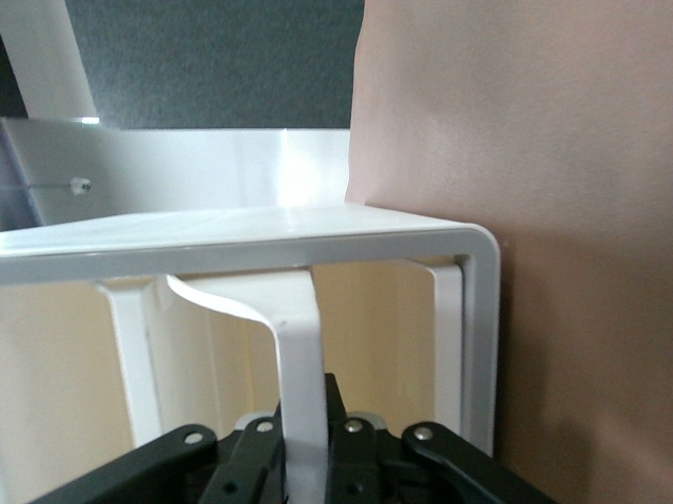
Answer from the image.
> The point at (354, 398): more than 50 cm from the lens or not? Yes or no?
No
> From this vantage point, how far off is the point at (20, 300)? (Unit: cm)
17.9
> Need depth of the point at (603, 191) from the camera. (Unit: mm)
122
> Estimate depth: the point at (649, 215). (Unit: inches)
4.2
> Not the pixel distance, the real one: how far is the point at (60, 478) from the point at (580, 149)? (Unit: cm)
27.2
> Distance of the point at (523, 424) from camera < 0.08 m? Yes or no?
No
